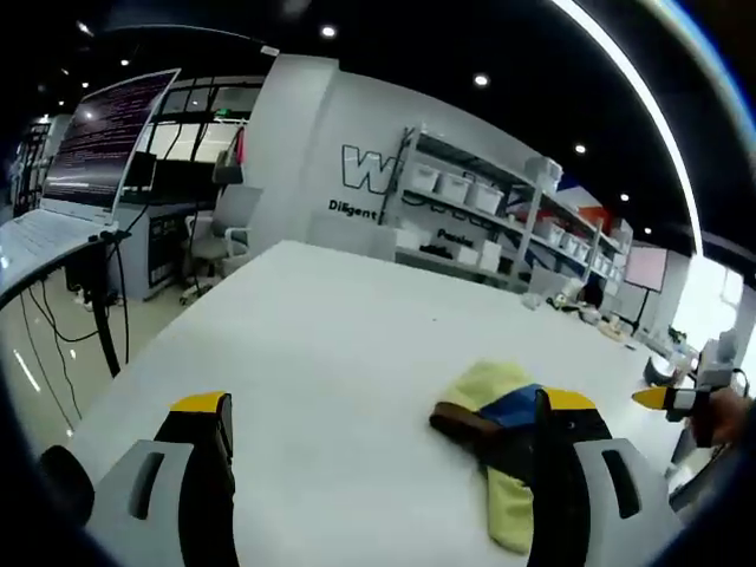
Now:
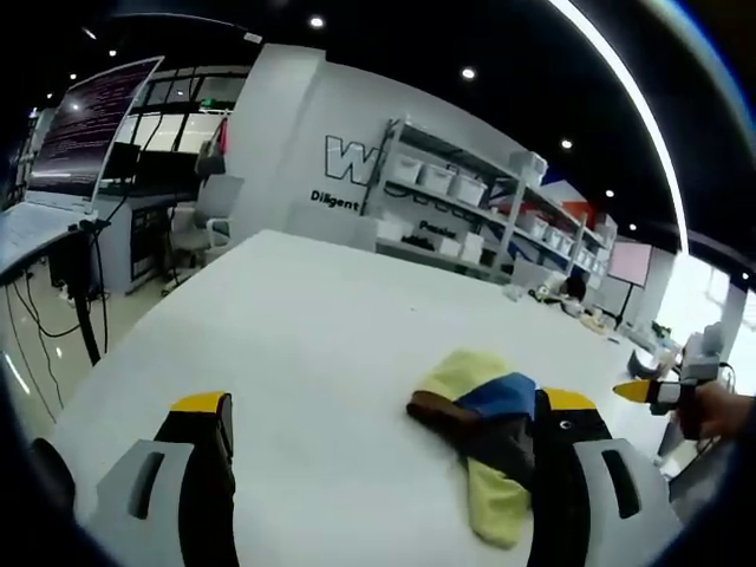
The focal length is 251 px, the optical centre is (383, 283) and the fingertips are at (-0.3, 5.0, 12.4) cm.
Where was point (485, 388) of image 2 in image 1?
[506, 399]
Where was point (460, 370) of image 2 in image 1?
[481, 381]
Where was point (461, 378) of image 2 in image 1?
[482, 389]
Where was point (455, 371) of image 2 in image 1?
[477, 382]
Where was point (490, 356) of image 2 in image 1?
[511, 366]
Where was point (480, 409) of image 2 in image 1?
[500, 419]
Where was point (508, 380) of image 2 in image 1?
[528, 391]
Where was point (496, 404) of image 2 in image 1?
[517, 415]
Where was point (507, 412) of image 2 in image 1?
[527, 423]
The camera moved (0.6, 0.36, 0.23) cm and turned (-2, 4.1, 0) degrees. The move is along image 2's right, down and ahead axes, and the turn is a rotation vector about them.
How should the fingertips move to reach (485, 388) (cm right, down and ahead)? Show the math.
Match in image 1: (506, 399)
Lens distortion: too large to triangulate
Estimated depth ≈ 23.5 cm
Right of the camera ≈ 10.9 cm
Down from the camera ≈ 11.2 cm
From the fingertips = (right, down, depth) - fingertips = (10.9, 11.2, 23.5) - (-0.3, 5.0, 12.4) = (11.2, 6.2, 11.1) cm
Would closing now pinch that exact spot? no
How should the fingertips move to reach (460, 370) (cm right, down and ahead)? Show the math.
Match in image 1: (481, 381)
Lens distortion: too large to triangulate
Estimated depth ≈ 26.6 cm
Right of the camera ≈ 8.8 cm
Down from the camera ≈ 10.0 cm
From the fingertips = (right, down, depth) - fingertips = (8.8, 10.0, 26.6) - (-0.3, 5.0, 12.4) = (9.1, 5.0, 14.2) cm
Would closing now pinch that exact spot? no
